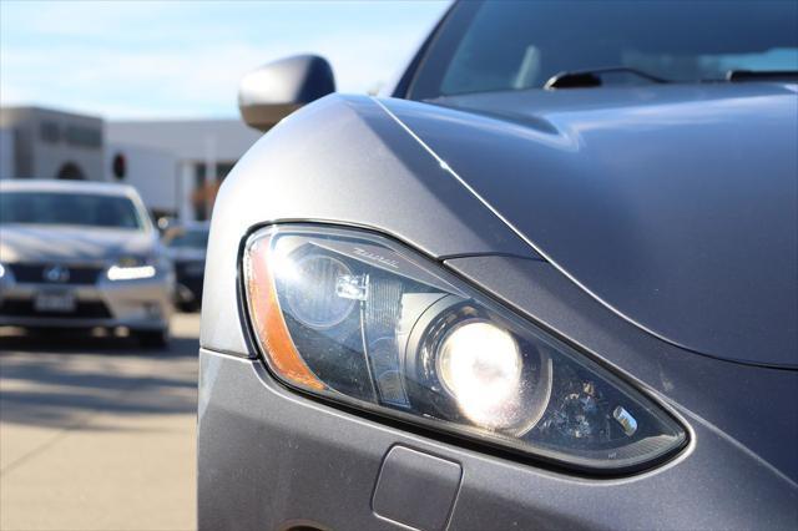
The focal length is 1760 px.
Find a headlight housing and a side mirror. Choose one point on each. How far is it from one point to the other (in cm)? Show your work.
Headlight housing: pixel (438, 353), depth: about 230.7 cm
Side mirror: pixel (283, 89), depth: about 342.1 cm
Difference across the image: about 53.6 cm
Depth difference = 342.1 - 230.7 = 111.4 cm
Total distance = sqrt(difference across the image^2 + depth difference^2) = sqrt(53.6^2 + 111.4^2) = 123.6 cm
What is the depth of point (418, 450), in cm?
223.1
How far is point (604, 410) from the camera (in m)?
2.23
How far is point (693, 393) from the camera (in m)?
2.19
